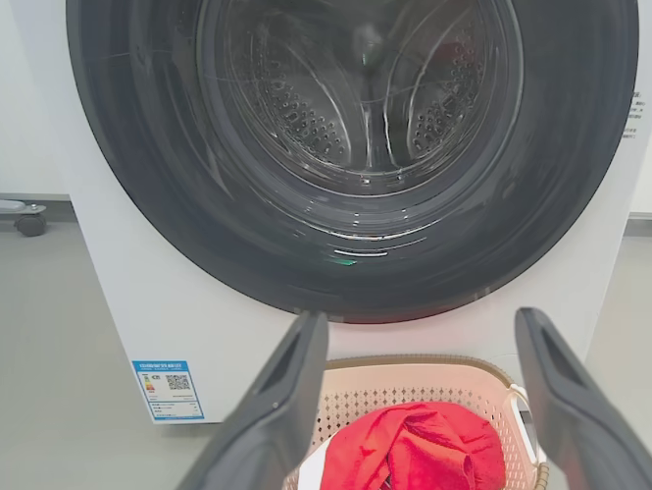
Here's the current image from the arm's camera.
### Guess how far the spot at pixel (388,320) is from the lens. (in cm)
55.0 cm.

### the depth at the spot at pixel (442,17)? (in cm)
45.2 cm.

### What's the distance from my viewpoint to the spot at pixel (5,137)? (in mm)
1139 mm.

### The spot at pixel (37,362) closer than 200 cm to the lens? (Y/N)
Y.

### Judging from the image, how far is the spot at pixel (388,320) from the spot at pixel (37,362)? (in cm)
52.5 cm.

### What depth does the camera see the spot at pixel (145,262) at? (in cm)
58.5 cm.

